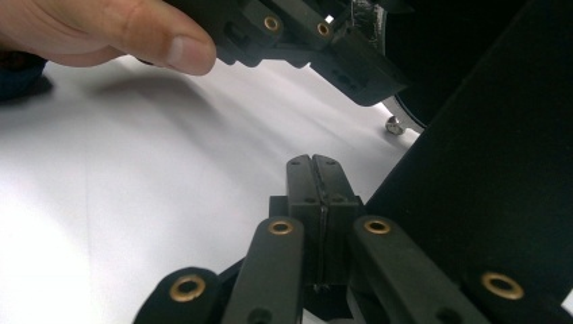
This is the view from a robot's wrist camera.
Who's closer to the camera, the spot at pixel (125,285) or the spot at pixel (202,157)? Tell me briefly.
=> That's the spot at pixel (125,285).
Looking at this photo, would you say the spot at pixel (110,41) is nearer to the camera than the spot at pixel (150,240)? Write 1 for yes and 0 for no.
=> 1
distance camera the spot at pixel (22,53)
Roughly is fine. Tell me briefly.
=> Maybe 0.15 m.
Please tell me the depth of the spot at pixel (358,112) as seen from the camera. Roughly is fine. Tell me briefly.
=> Looks like 0.19 m.
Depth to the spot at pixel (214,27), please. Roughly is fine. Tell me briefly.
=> I'd estimate 0.10 m.
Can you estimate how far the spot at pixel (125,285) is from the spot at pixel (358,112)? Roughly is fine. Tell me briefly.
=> Straight line: 0.16 m.
